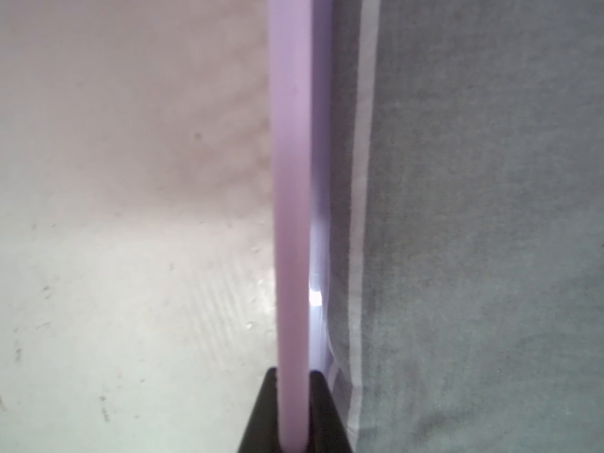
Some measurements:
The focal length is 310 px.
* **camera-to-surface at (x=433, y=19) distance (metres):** 0.090
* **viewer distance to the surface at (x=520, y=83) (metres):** 0.096
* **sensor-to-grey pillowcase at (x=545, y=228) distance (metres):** 0.111
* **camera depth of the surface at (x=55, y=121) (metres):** 0.119
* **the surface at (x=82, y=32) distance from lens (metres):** 0.109
